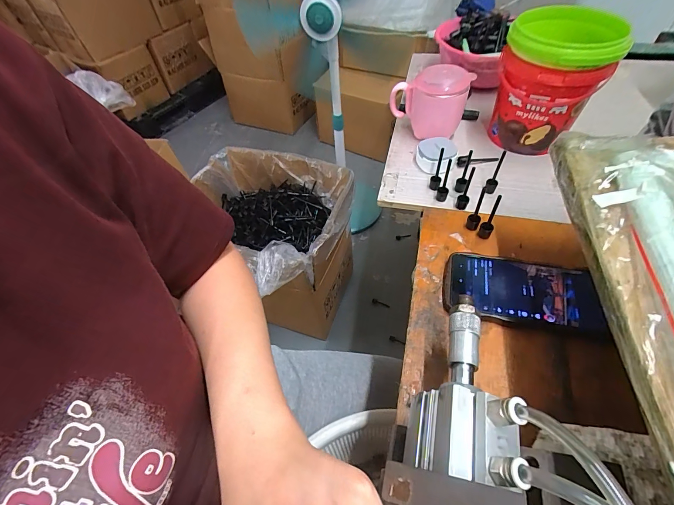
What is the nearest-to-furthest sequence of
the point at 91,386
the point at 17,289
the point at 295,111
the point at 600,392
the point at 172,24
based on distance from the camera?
the point at 17,289
the point at 91,386
the point at 600,392
the point at 295,111
the point at 172,24

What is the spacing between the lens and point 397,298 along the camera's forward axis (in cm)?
115.1

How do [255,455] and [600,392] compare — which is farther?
[600,392]

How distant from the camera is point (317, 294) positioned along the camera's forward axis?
0.87m

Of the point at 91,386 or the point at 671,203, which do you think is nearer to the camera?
the point at 91,386

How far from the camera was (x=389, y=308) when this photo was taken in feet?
3.72

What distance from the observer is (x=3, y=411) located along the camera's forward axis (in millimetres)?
140

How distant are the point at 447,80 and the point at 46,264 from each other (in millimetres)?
475

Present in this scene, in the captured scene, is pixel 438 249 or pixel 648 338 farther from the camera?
pixel 438 249

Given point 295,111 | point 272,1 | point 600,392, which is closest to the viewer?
point 600,392

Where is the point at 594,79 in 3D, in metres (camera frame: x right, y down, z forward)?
(0.312, -0.210, 0.402)

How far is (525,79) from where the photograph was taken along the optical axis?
42.3cm

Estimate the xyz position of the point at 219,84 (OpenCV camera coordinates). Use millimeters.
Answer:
(-720, -1031, 2038)

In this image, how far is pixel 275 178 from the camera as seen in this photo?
1051mm

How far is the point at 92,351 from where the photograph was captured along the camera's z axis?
16.3cm

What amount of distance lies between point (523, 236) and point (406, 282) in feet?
2.60

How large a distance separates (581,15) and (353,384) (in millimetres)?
588

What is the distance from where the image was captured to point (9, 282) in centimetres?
14.0

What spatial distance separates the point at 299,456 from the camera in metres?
0.18

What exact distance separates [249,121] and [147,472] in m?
2.03

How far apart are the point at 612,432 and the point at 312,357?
1.206 feet

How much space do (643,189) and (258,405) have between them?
0.987ft

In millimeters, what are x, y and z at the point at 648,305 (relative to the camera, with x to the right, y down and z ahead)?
(177, 30, 189)
